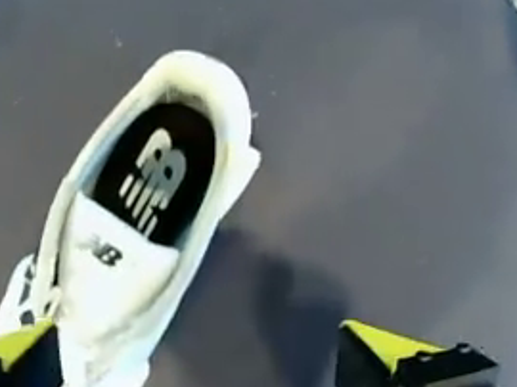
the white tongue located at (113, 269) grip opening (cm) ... 4.6
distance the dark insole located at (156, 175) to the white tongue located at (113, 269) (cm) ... 7.4
